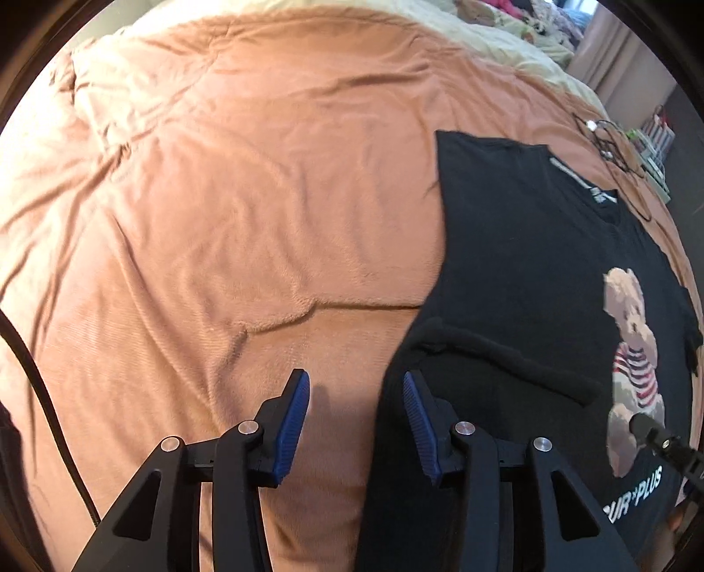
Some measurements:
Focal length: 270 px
What's the camera depth reading for the point at (204,320)? Use m. Round it.
0.14
Measure the straight-line distance from the point at (533,471) to the black T-shirt at (519,263). Use m. Round it.
0.16
If you measured straight from the point at (398,283) to the point at (273,161) with a ruler, what would you get? Use m. Round it.
0.14
Can you measure the point at (470,107) to the orange bedspread at (247,211)? Use m. Round it.
0.32
Tell me if the orange bedspread at (247,211) is beyond 0.1 metres from the camera. (Y/N)
Y
Which has the larger depth value, the black T-shirt at (519,263) or the point at (470,107)?
point at (470,107)
Estimate the distance from the camera to the point at (533,471). Use m. Round it.
0.05
